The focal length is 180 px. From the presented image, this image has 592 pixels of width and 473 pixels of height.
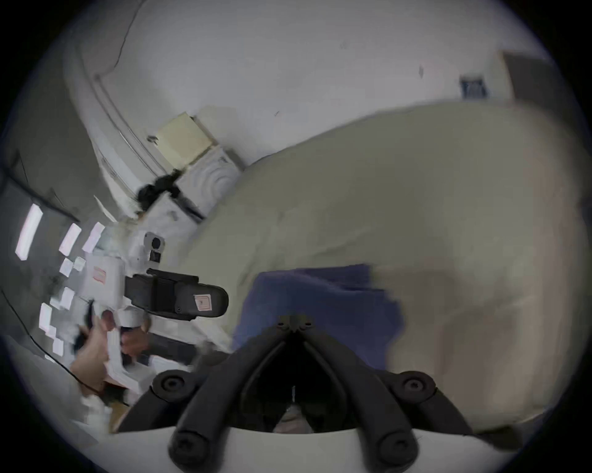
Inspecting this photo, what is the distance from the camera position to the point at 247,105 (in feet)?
3.41

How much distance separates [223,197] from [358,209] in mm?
1233

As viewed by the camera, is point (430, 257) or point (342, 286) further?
point (342, 286)

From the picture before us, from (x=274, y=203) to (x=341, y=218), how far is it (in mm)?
300

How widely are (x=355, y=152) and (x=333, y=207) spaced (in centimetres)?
21.0

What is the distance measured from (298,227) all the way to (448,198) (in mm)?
296

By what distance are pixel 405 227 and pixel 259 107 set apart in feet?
4.31

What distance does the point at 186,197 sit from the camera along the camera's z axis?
3.647 feet

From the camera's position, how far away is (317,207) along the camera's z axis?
38.3 centimetres

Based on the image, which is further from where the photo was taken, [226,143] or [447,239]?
[226,143]

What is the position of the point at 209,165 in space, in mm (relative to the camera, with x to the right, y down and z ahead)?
(-695, -568, 1219)

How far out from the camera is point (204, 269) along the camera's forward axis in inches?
24.55

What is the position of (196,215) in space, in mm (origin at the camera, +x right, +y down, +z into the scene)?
(-743, -158, 1173)

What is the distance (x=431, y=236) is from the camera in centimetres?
17.9

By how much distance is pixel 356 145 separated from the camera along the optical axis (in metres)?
0.45

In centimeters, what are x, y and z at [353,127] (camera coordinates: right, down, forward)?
(22.3, -42.7, 57.4)

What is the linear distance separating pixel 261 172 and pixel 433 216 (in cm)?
97.5

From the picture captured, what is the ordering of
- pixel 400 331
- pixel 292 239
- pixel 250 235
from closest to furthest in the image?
pixel 400 331
pixel 292 239
pixel 250 235

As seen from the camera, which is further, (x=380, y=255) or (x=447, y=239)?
(x=380, y=255)

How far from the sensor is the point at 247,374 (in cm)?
5.0

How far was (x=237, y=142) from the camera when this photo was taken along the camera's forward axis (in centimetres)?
138.8

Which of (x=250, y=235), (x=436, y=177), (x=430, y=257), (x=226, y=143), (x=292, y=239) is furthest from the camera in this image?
(x=226, y=143)

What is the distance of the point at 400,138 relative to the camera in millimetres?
339
